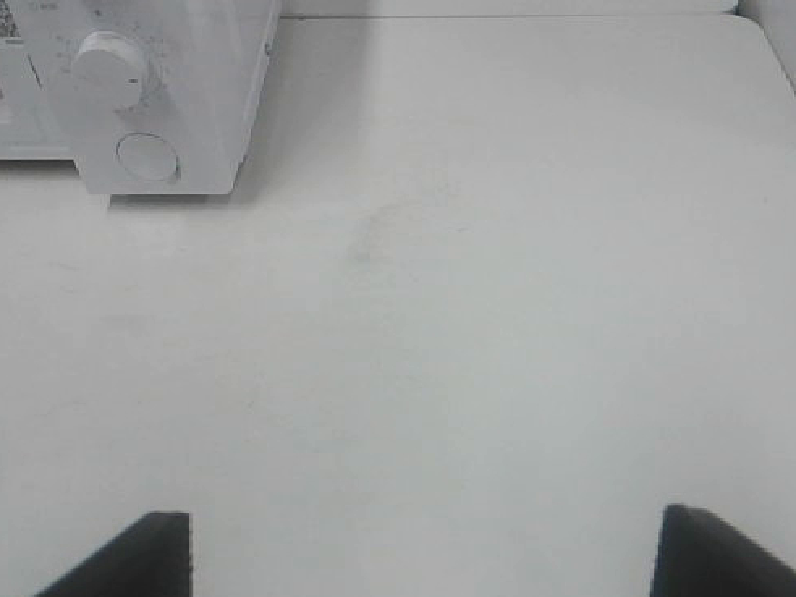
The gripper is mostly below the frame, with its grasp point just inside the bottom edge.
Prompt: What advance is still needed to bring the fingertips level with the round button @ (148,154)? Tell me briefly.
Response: Close to 37.7 centimetres.

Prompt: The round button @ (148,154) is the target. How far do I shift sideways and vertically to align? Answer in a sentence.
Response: Adjust 14.9 centimetres left and 1.4 centimetres up.

